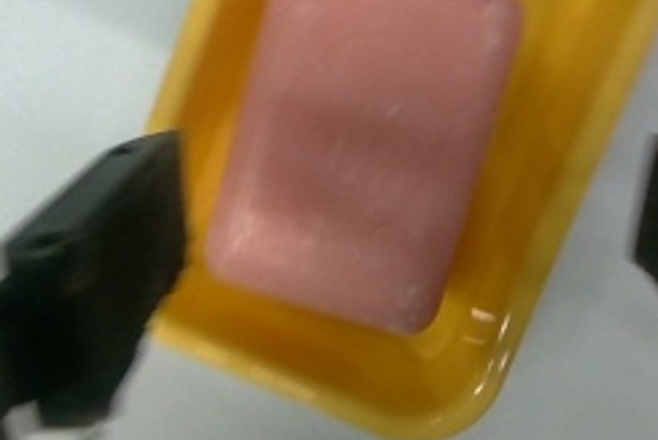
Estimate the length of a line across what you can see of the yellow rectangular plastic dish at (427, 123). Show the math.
Physical size ≈ 9.3 cm
Edges: (184, 26), (587, 187)
Size in pixels = √((587 - 184)² + (187 - 26)²) = 434 px
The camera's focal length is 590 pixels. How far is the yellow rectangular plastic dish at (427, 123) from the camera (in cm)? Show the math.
Distance = focal length × physical size / size in pixels = 590 × 9.3 / 434 = 12.6 cm
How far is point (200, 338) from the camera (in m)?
0.132
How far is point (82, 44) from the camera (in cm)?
16.6
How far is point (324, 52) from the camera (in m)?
0.119
